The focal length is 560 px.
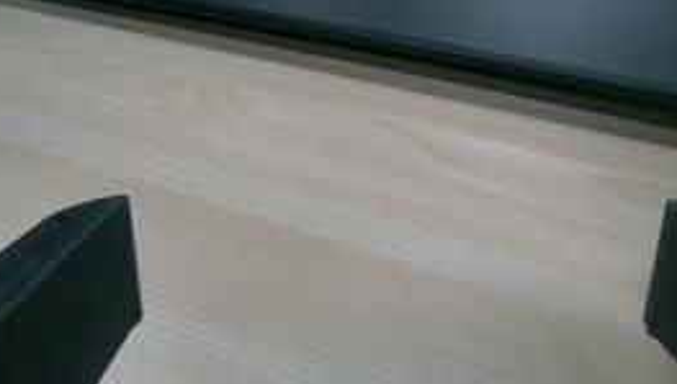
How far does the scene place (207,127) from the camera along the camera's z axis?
297mm

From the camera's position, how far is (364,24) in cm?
35.5

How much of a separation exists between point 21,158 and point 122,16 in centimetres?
18.3

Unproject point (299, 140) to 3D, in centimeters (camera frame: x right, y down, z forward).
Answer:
(-2.0, -2.6, 28.5)

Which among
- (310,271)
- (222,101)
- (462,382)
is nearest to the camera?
(462,382)

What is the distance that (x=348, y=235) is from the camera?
22.9cm

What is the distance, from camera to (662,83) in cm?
28.3

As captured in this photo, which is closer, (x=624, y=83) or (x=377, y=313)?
(x=377, y=313)

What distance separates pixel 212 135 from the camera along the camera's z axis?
0.291 m

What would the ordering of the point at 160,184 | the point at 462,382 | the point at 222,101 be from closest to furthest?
the point at 462,382, the point at 160,184, the point at 222,101

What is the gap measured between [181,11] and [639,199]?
1.031ft

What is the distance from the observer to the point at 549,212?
237 millimetres

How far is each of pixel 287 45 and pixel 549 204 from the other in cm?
21.2

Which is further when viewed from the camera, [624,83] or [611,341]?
[624,83]

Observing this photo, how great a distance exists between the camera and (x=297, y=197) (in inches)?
9.79

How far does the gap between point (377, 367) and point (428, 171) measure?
10.8 cm

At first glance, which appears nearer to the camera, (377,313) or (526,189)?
(377,313)

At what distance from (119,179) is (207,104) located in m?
0.075

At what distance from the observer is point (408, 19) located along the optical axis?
36.0cm

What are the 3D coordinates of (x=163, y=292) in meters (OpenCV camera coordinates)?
(-0.065, 0.037, 0.207)

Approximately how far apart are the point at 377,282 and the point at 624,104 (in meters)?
0.189

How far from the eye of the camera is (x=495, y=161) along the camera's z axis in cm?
26.8

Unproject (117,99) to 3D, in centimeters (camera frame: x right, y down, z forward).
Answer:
(-12.8, -5.4, 32.2)
